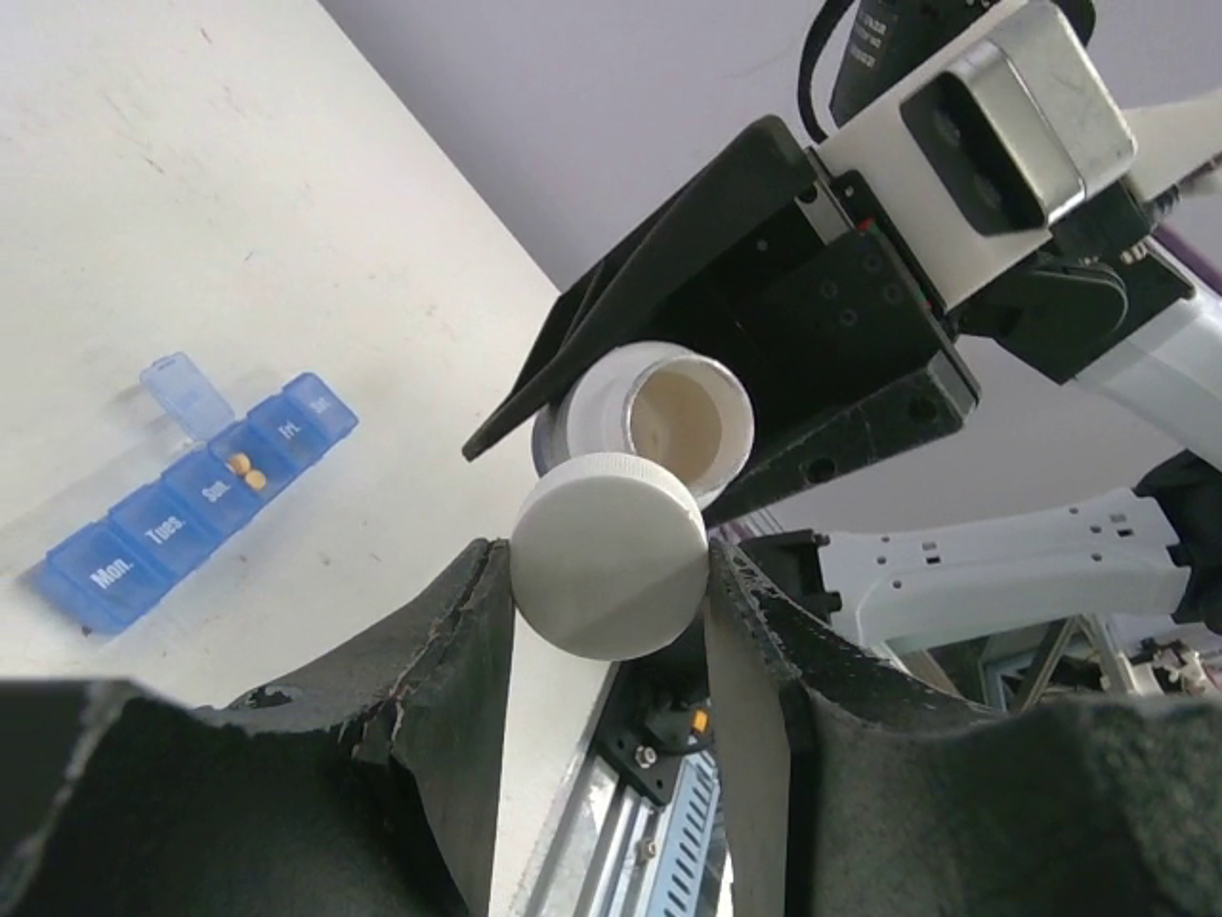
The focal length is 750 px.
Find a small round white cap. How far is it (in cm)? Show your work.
Pixel: (608, 545)
Edges: (609, 453), (609, 660)
Span in pixels = 660 − 453 = 207 px
Physical span ≈ 4.0 cm
Depth = focal length × physical span / span in pixels = 750 × 4.0 / 207 = 14.5 cm
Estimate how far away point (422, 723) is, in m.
0.070
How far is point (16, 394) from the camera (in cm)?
31.2
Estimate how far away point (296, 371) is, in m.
0.429
